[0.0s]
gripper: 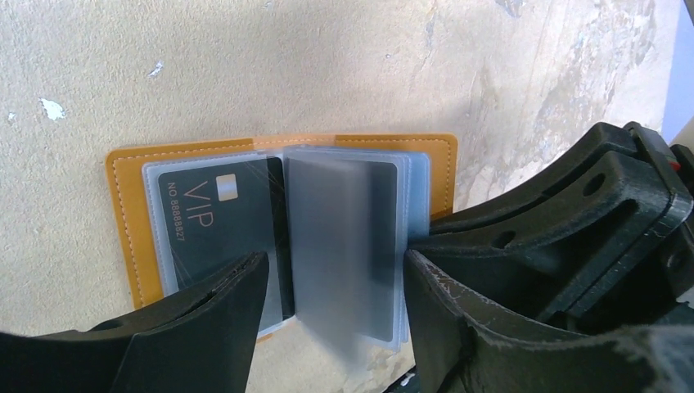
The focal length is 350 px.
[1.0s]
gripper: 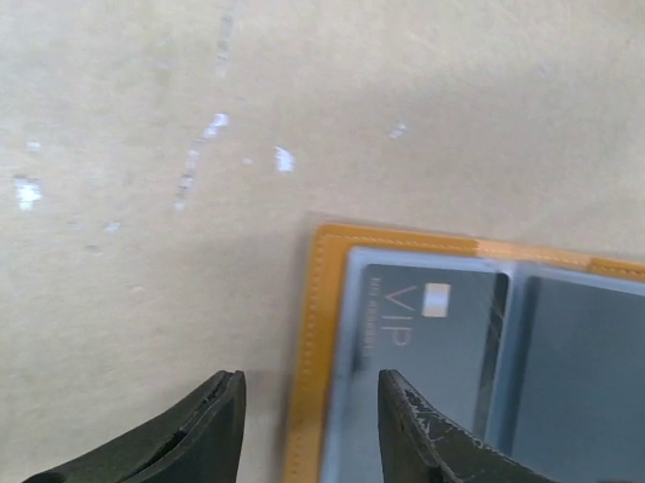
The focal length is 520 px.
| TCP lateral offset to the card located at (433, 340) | 40 mm right |
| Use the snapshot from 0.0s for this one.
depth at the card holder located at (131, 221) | 139 mm |
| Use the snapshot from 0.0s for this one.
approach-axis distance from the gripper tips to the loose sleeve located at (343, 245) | 6 mm |
